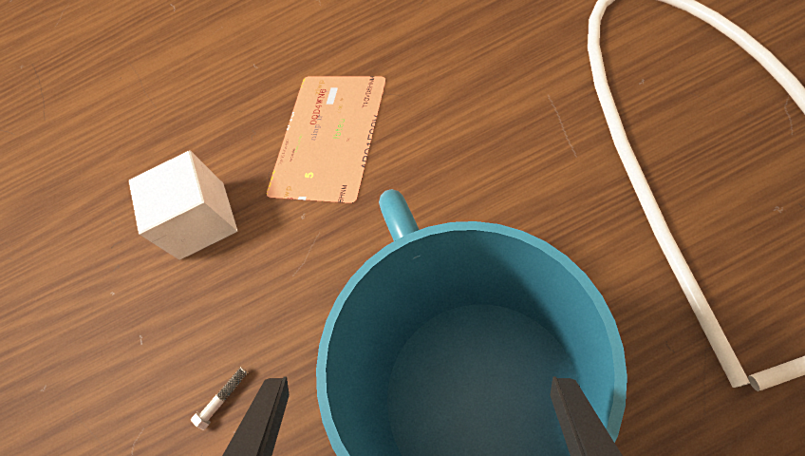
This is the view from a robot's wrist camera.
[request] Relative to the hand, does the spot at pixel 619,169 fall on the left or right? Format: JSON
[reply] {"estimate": "right"}
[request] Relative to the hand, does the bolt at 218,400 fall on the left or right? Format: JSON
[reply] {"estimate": "left"}
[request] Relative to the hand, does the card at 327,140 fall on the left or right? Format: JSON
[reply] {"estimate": "left"}
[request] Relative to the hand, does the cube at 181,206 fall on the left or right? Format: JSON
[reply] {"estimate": "left"}
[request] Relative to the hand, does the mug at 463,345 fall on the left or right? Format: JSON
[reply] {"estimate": "right"}
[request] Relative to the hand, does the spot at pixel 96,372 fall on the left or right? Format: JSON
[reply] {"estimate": "left"}
